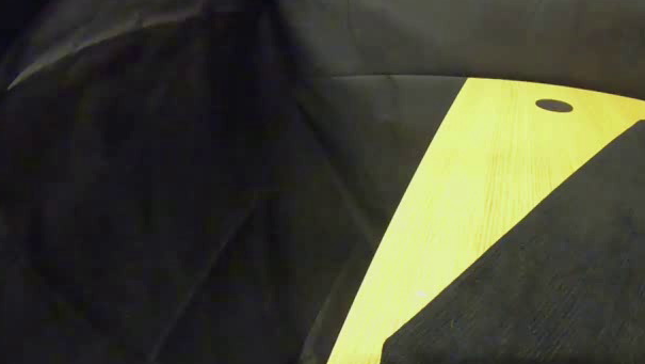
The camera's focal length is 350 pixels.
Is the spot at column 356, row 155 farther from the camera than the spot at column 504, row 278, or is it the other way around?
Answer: the spot at column 356, row 155
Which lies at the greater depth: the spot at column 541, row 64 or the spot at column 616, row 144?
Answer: the spot at column 541, row 64
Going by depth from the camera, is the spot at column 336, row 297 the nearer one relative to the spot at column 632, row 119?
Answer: no
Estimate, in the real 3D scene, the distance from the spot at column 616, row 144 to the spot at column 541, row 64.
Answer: 336 millimetres
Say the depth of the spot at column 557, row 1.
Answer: 423 millimetres
